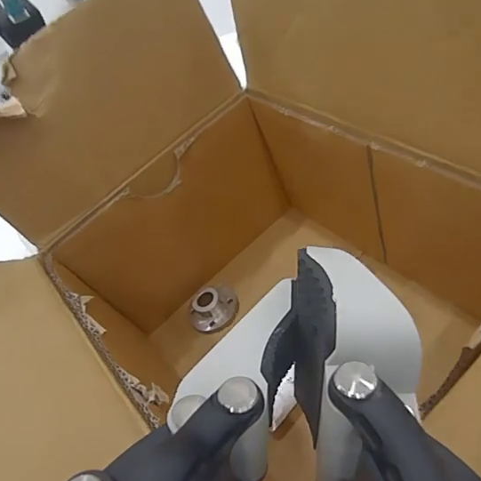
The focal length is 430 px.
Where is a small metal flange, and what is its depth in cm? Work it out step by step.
Position in the image: (213, 311)
Endpoints: (190, 310), (237, 310)
Span in the image = 237 - 190 = 47 px
Actual span: about 4.7 cm
Depth = focal length * actual span / span in the image = 430 * 4.7 / 47 = 43.0 cm
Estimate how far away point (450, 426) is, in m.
0.17
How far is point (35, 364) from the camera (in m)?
0.25
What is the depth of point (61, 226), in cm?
33.5
